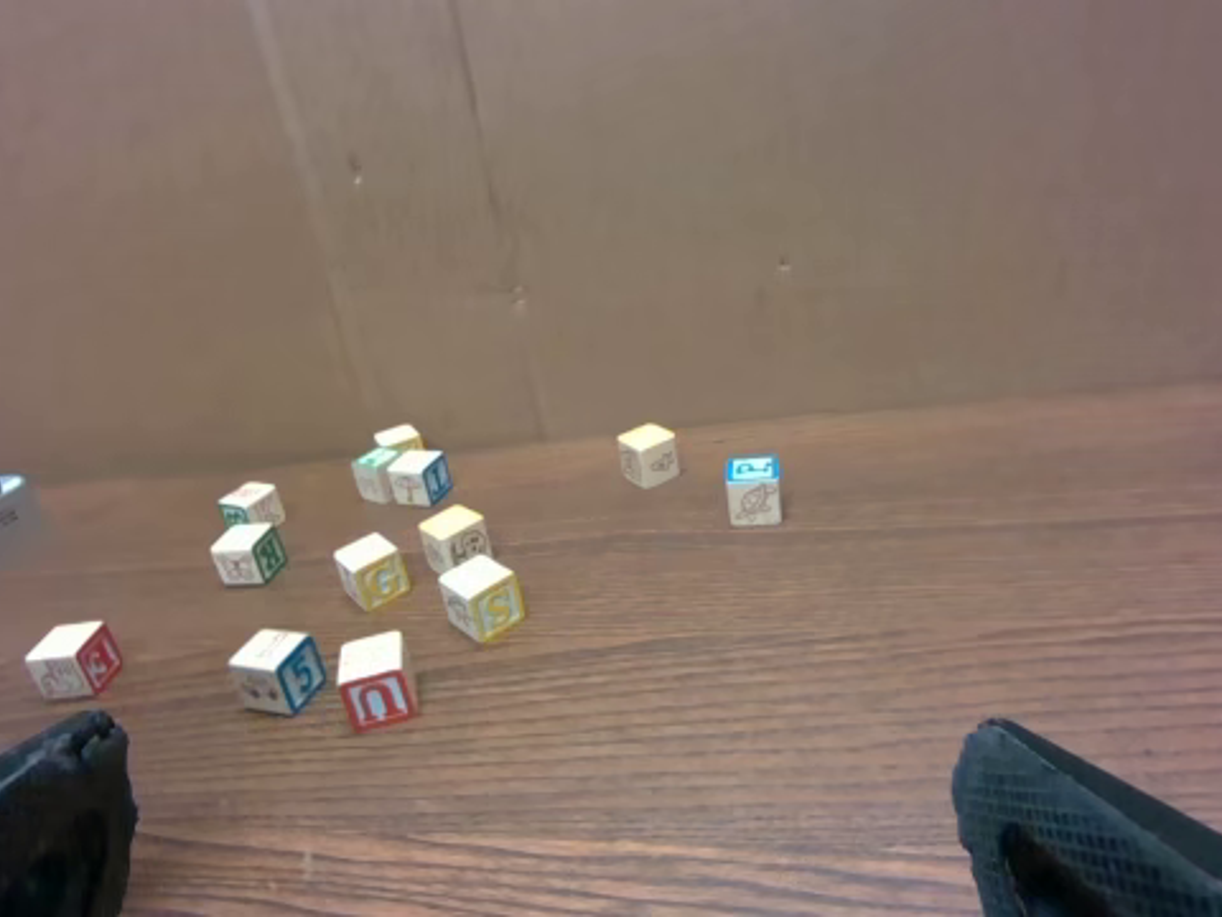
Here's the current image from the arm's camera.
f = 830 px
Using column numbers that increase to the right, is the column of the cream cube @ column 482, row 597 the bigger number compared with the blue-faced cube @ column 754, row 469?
No.

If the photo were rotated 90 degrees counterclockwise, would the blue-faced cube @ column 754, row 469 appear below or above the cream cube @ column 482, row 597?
Above.

